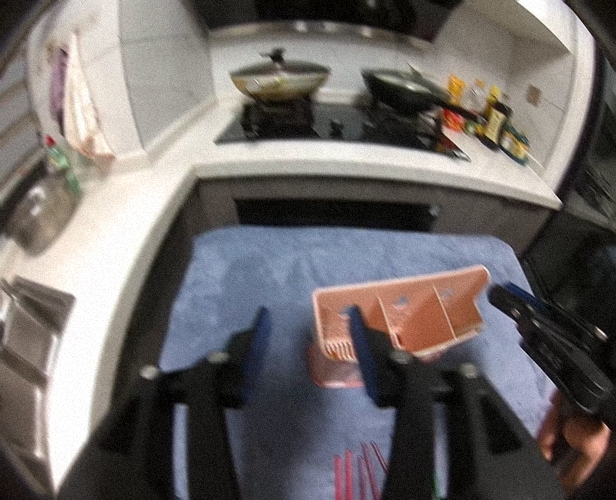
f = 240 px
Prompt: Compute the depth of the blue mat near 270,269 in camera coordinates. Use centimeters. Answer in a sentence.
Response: The distance between the camera and the blue mat near 270,269 comes out to 37.1 cm.

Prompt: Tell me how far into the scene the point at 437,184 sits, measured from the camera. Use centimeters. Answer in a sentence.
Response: Judging by eye, the point at 437,184 is 55.3 cm from the camera.

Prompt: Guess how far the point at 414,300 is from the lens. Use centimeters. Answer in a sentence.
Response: Judging by eye, the point at 414,300 is 22.3 cm from the camera.

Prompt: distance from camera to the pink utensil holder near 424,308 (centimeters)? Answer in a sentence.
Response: In camera coordinates, the pink utensil holder near 424,308 has a depth of 22.7 cm.

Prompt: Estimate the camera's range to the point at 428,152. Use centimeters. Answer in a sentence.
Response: The camera sees the point at 428,152 at a depth of 57.8 cm.

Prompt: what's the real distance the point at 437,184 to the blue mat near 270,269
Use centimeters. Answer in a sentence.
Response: The actual distance between the point at 437,184 and the blue mat near 270,269 is close to 49.2 cm.

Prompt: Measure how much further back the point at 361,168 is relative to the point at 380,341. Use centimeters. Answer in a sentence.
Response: Relative to the camera, the point at 361,168 is deeper than the point at 380,341 by 42.6 cm.

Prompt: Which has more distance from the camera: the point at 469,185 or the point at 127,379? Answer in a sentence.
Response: Ranking the point at 127,379 and the point at 469,185 by depth, the farther comes out as the point at 469,185.

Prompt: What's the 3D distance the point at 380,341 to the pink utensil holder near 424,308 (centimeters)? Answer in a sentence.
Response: The distance of the point at 380,341 from the pink utensil holder near 424,308 is about 16.7 cm.

